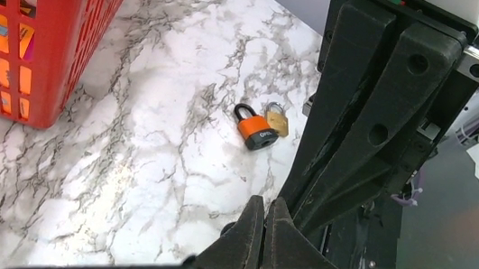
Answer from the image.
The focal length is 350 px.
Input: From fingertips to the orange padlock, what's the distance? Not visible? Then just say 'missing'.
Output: approx 346 mm
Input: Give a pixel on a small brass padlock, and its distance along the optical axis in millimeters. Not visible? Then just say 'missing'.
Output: (277,119), 533 mm
